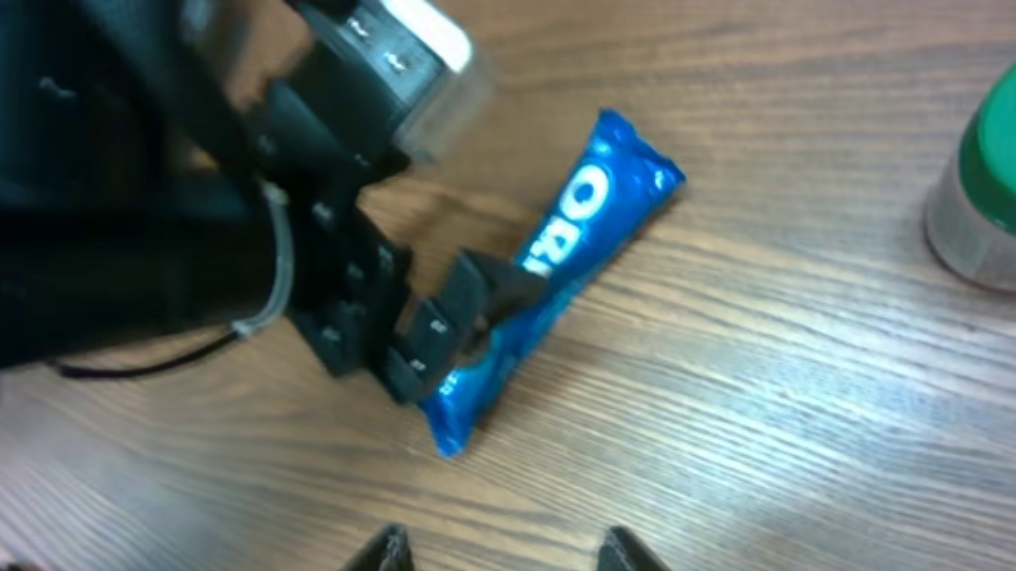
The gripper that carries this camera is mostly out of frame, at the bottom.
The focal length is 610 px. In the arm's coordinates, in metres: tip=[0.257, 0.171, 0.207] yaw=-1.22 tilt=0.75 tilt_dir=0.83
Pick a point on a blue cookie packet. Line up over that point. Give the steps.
Blue cookie packet: pixel (626, 179)
Where the gripper would land: (681, 501)
Offset right in the image ≈ -0.014 m
Offset up in the image ≈ 0.155 m
Image right, in the arm's axes = (cos(yaw), sin(yaw)) = (cos(-1.22), sin(-1.22)) = (0.344, -0.939)
Image up, in the arm's axes = (-sin(yaw), cos(yaw)) = (0.939, 0.344)
Move = offset right × image right + offset up × image up = -0.014 × (0.344, -0.939) + 0.155 × (0.939, 0.344) = (0.141, 0.066) m
New position = tip + move = (0.257, 0.171) + (0.141, 0.066) = (0.398, 0.237) m
Length of the move = √(0.141² + 0.066²) = 0.156 m
Lined up before moving (within 0.02 m)? 0.156 ≥ 0.02, so no
